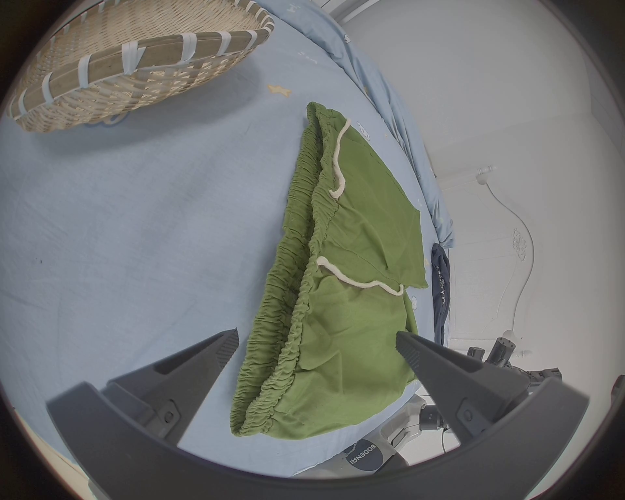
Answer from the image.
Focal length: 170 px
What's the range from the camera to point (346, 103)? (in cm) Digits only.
33.2
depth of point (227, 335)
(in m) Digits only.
0.081
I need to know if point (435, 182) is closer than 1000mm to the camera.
yes
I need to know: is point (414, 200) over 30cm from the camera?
yes
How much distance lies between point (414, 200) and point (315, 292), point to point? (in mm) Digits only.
594
